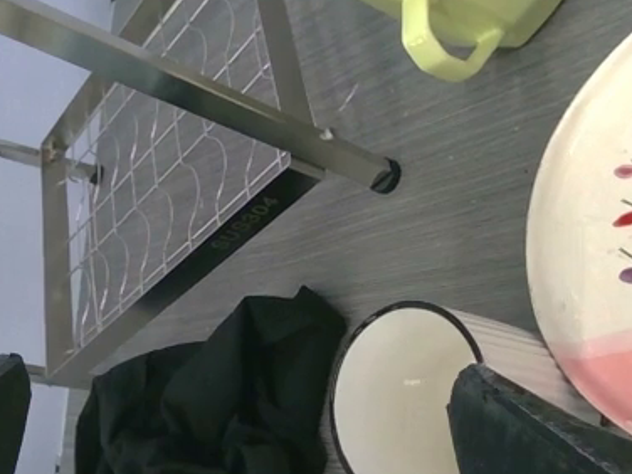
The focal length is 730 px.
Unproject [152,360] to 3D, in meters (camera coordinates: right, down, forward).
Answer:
(-0.126, 0.095, 0.543)

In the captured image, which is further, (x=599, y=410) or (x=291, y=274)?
(x=291, y=274)

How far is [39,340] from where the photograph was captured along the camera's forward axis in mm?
855

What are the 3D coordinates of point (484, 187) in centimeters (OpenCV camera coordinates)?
(9.5, -2.7, 42.6)

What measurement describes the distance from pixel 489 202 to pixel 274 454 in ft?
0.649

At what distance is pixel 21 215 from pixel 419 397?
0.667 metres

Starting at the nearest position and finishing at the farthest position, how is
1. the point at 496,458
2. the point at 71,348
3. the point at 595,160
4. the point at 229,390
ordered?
the point at 496,458 → the point at 595,160 → the point at 229,390 → the point at 71,348

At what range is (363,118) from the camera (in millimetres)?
516

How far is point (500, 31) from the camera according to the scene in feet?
1.305

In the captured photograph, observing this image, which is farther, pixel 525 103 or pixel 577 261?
pixel 525 103

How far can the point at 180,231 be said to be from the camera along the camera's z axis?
57.1 cm

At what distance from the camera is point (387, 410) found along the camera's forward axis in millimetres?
343

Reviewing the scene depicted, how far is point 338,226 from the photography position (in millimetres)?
511

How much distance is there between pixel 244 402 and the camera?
485mm

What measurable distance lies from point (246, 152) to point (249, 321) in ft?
0.413

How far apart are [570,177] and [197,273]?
27.1 centimetres

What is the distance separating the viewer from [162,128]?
2.083ft

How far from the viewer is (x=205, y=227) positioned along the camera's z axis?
1.789ft

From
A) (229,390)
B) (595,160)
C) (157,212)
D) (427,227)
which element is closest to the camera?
(595,160)

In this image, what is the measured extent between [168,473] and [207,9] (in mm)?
384

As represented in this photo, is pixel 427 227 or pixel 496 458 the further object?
pixel 427 227

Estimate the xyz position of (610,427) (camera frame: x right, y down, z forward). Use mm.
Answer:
(131, 85, 329)

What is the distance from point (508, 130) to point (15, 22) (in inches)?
10.42
